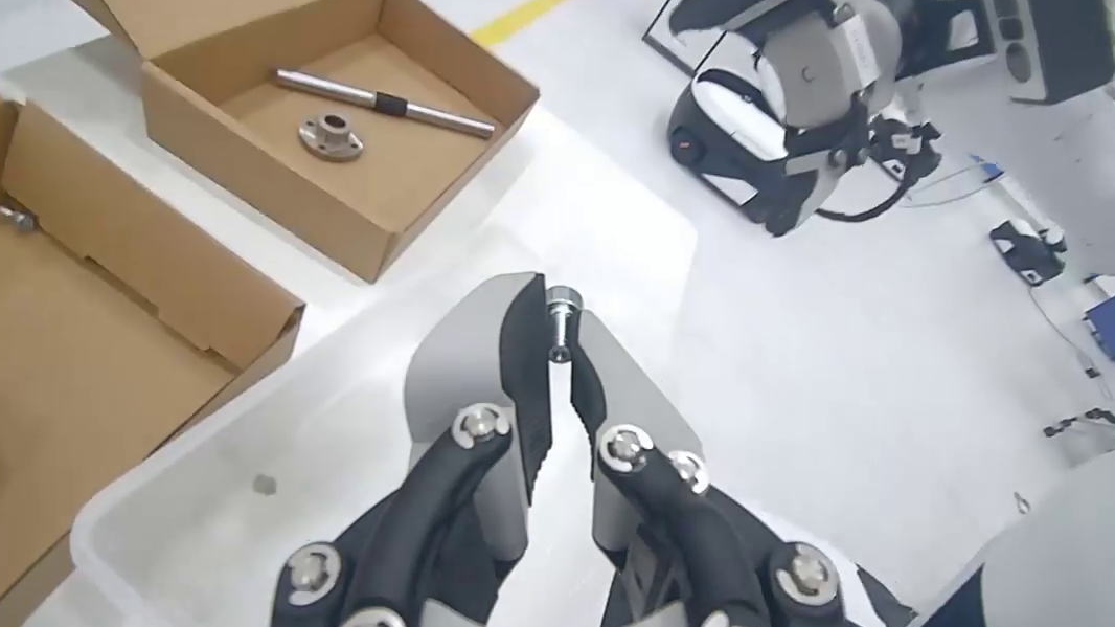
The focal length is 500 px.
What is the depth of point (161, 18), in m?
0.360
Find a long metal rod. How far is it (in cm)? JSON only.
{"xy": [392, 106], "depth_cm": 53.4}
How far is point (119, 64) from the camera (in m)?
0.428
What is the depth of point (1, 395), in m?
0.261
